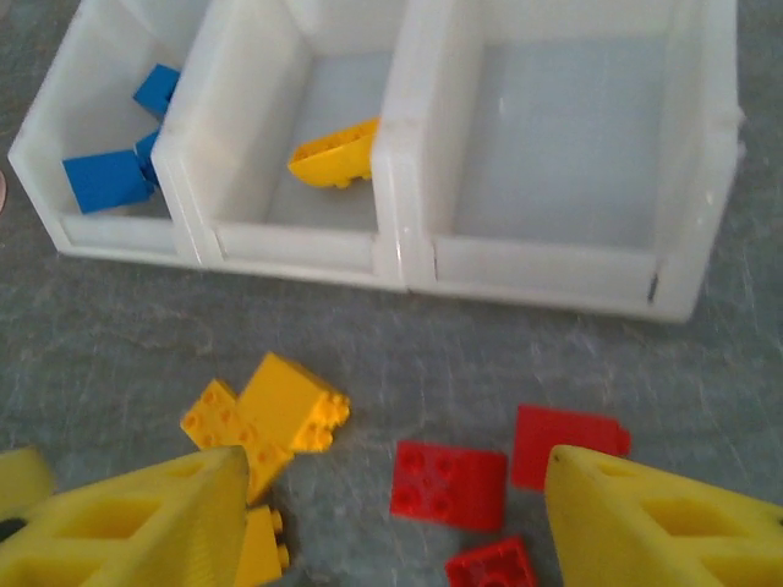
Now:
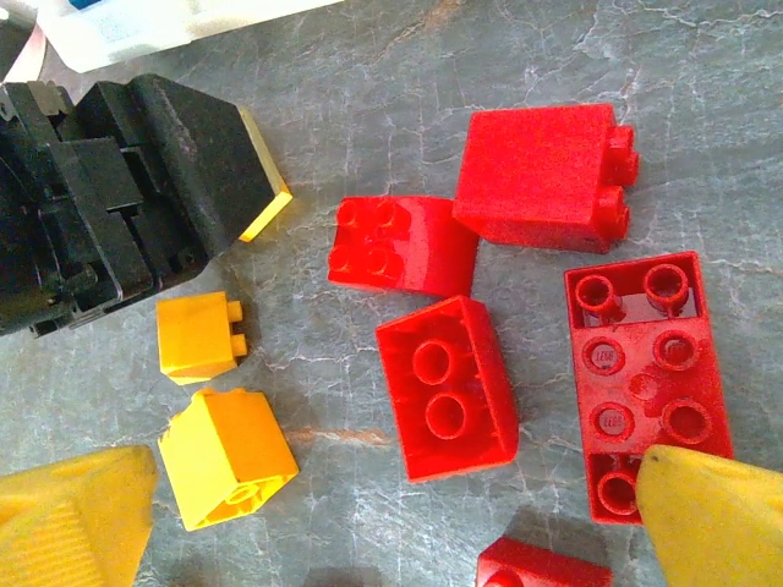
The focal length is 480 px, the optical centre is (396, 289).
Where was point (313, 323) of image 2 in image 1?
[357, 537]
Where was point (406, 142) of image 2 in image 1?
[437, 385]
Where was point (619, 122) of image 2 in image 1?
[603, 401]
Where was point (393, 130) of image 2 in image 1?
[424, 372]
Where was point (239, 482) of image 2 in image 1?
out of view
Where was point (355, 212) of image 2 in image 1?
[416, 460]
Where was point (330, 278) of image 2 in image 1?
[392, 511]
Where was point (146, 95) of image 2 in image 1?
moved
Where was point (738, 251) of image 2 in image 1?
hidden
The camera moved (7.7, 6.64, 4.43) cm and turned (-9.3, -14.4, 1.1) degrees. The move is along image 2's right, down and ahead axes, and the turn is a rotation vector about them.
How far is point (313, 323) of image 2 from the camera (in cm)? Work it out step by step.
In image 1: (357, 537)
Lens distortion: small
Corrected for the turn = (357, 537) rotated by (9.3, 14.4, -1.1) degrees = (481, 447)
Parallax in x = 481 - 313 = 168 px
Pixels from centre = 481 - 396 = 85 px
Depth = (focal length * move right - pixels from centre * move ahead) / parallax = (480 * 7.7 - 85 * 4.43) / 168 = (3696 - 376.55) / 168 = 3319.45 / 168 = 19.8 cm
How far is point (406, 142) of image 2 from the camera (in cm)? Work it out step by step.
In image 1: (437, 385)
Lens distortion: small
Corrected for the turn = (437, 385) rotated by (9.3, 14.4, -1.1) degrees = (563, 306)
Parallax in y = 306 - 142 = 164 px
Pixels from centre = 306 - 289 = 17 px
Depth = (focal length * move down - pixels from centre * move ahead) / parallax = (480 * 6.64 - 17 * 4.43) / 164 = (3187.2 - 75.31) / 164 = 3111.89 / 164 = 19.0 cm
